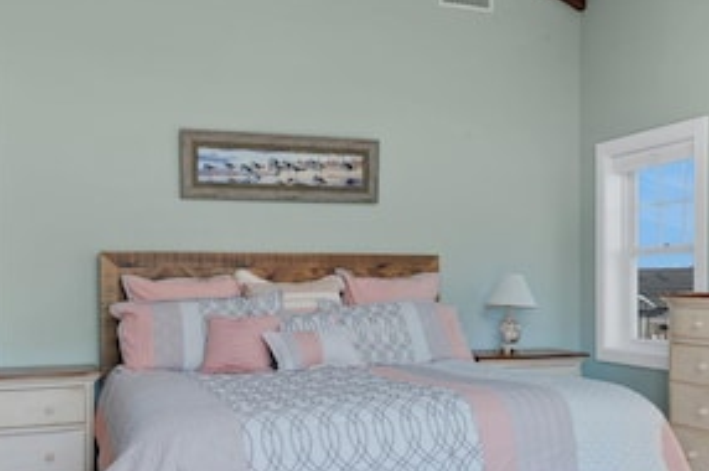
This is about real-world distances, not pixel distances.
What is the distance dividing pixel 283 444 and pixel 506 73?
368 cm

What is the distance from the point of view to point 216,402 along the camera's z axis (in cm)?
303

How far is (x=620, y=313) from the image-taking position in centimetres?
547

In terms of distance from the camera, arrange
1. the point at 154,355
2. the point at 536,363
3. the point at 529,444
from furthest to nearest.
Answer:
the point at 536,363, the point at 154,355, the point at 529,444

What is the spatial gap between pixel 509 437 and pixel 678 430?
1.72m

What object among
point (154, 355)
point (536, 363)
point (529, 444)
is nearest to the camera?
point (529, 444)

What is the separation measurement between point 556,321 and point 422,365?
1.83m

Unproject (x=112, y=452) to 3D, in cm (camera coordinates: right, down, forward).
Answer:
(-97, 88, 345)

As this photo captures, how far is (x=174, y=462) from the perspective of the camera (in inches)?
103

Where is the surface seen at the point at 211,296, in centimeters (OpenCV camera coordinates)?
(-77, 33, 468)

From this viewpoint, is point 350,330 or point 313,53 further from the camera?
point 313,53

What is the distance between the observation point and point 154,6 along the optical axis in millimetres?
4950

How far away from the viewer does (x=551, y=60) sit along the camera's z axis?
19.1 ft

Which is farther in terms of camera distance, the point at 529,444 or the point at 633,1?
the point at 633,1

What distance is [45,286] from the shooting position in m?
4.67

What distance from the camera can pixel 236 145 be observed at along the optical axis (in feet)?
16.6

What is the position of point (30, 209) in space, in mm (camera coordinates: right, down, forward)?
(-1732, -134, 4665)

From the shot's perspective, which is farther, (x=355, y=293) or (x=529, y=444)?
(x=355, y=293)

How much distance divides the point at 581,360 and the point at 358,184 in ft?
5.82

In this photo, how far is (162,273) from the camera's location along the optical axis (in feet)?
15.8

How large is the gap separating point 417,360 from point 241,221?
1411 millimetres

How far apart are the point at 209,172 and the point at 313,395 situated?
221 centimetres

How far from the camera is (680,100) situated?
4934mm
